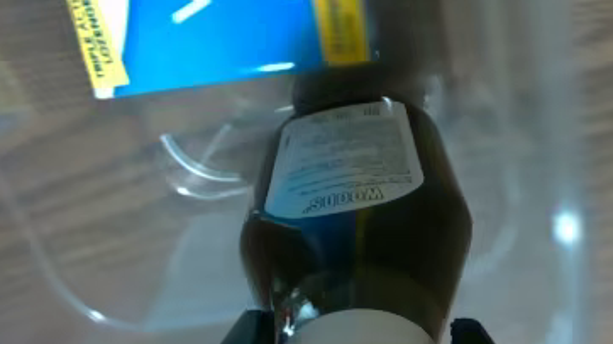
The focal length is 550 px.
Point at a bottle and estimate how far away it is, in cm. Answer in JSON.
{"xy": [358, 227], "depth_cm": 10.4}
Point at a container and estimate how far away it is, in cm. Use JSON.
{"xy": [38, 205], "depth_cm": 21.3}
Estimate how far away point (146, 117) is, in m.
0.197
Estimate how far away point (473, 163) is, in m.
0.199
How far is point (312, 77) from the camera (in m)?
0.187
